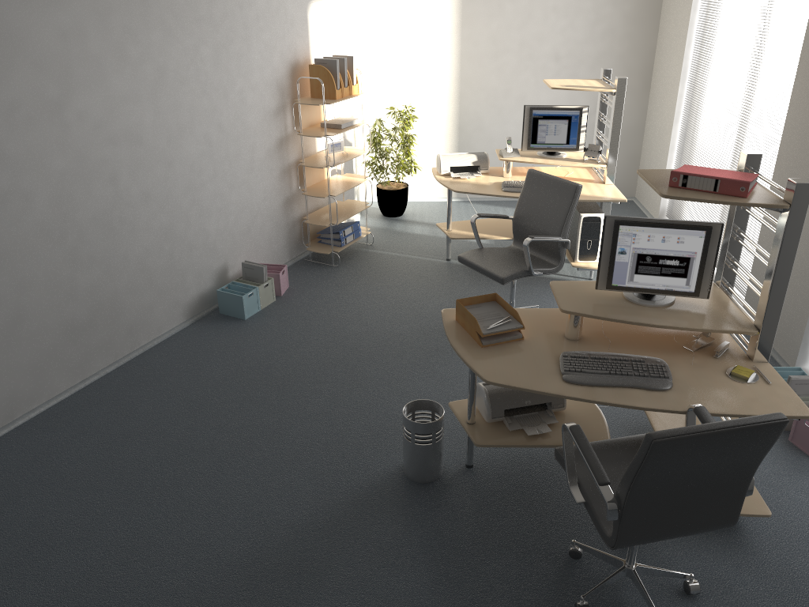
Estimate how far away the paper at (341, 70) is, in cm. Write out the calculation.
Endpoints: (334, 55), (340, 89)
Physical span ≈ 27.9 cm
Apparent span = √((340 - 334)² + (89 - 55)²) = 35 px
Focal length ≈ 700 px
Distance from the camera = focal length · physical span / apparent span = 700 · 27.9 / 35 = 558.0 cm
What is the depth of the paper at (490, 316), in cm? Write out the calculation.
Endpoints: (465, 306), (523, 328)
Physical span ≈ 30.3 cm
Apparent span = √((523 - 465)² + (328 - 306)²) = 62 px
Distance from the camera = focal length · physical span / apparent span = 700 · 30.3 / 62 = 342.1 cm
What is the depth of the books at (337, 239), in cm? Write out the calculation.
Endpoints: (319, 241), (361, 232)
Physical span ≈ 38.9 cm
Apparent span = √((361 - 319)² + (241 - 232)²) = 43 px
Distance from the camera = focal length · physical span / apparent span = 700 · 38.9 / 43 = 633.3 cm
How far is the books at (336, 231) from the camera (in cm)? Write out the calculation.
Endpoints: (320, 237), (359, 223)
Physical span ≈ 37.3 cm
Apparent span = √((359 - 320)² + (237 - 223)²) = 41 px
Distance from the camera = focal length · physical span / apparent span = 700 · 37.3 / 41 = 636.8 cm
